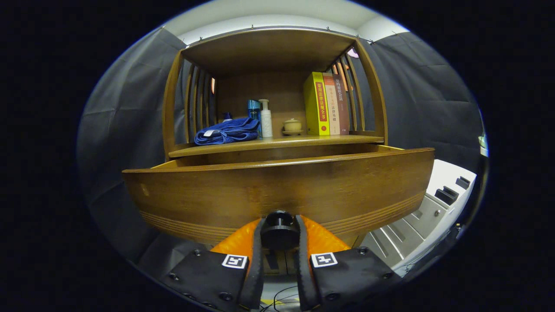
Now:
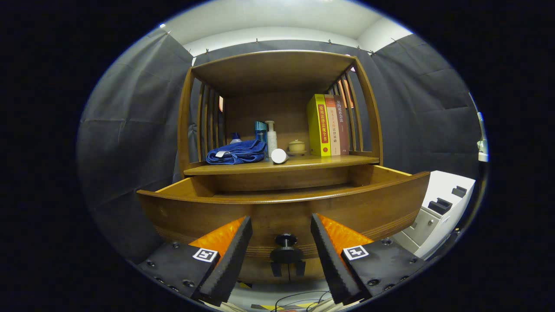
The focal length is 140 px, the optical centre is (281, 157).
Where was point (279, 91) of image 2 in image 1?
[274, 71]
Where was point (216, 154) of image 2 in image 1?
[204, 133]
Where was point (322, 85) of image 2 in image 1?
[320, 65]
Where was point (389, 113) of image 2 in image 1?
[388, 100]
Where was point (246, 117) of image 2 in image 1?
[239, 97]
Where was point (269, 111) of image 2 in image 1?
[263, 91]
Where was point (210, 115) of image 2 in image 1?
[200, 96]
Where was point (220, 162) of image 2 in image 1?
[208, 142]
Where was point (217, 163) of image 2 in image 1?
[206, 143]
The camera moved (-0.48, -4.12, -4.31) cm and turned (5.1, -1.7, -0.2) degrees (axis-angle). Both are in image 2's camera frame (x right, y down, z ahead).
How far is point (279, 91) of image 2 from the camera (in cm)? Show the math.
Same point in image 1: (274, 71)
Lens distortion: too large to triangulate
Estimated depth ≈ 62.0 cm
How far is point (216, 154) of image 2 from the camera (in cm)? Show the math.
Same point in image 1: (204, 133)
Lens distortion: too large to triangulate
Estimated depth ≈ 45.4 cm
